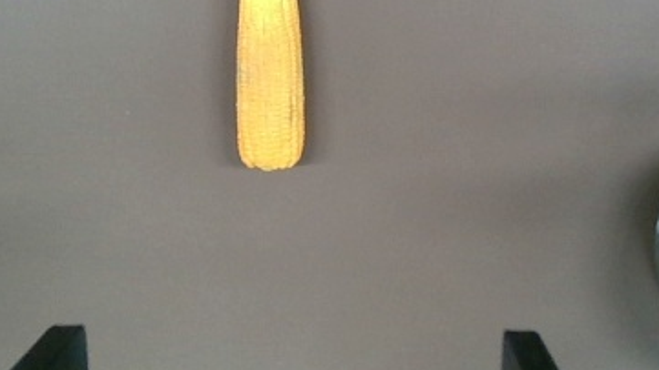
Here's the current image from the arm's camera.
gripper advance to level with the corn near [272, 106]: 14.3 inches.
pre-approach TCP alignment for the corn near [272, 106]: 1.6 inches left, then 0.2 inches up.
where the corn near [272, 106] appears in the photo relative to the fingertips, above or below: Above.
